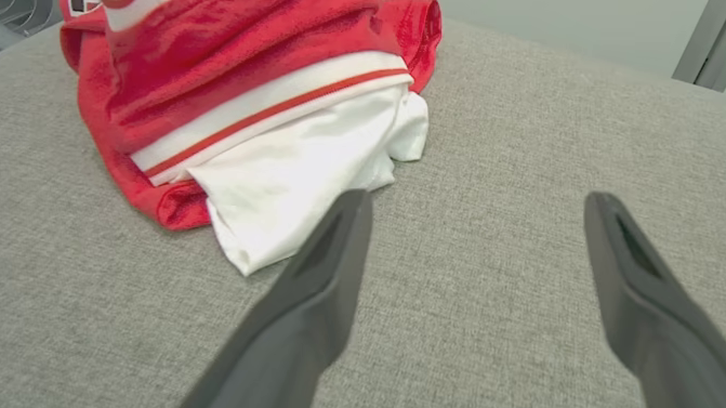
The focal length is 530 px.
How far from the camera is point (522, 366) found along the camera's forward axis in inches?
7.33

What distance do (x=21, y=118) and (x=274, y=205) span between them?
155mm

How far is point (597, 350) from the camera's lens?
190 mm

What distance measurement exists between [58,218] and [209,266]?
2.67 inches

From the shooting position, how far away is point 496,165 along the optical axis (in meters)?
0.264

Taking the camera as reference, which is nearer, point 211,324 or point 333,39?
point 211,324

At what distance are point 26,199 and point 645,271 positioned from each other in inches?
9.58

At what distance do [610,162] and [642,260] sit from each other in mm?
211

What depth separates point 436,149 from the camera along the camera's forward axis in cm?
27.1

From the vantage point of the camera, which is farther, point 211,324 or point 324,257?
point 211,324

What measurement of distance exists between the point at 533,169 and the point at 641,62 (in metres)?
0.516

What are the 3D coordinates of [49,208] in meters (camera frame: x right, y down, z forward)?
(-0.126, 0.001, 0.237)

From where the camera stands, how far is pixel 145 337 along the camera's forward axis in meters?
0.195

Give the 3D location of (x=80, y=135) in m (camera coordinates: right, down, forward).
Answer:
(-0.131, -0.033, 0.272)

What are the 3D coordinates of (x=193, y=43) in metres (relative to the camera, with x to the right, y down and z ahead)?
(-0.063, -0.061, 0.209)

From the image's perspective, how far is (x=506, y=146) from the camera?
0.275 metres

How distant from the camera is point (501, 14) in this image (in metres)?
0.690

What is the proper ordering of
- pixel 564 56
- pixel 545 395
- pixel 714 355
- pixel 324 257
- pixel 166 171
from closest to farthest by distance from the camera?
pixel 714 355 → pixel 324 257 → pixel 545 395 → pixel 166 171 → pixel 564 56

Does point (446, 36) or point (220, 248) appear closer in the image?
point (220, 248)

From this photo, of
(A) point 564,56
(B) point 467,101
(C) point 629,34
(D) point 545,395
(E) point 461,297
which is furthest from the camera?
(C) point 629,34

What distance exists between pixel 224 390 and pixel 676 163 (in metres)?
0.288

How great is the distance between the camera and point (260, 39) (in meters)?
0.207

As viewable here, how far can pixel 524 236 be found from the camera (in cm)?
22.9
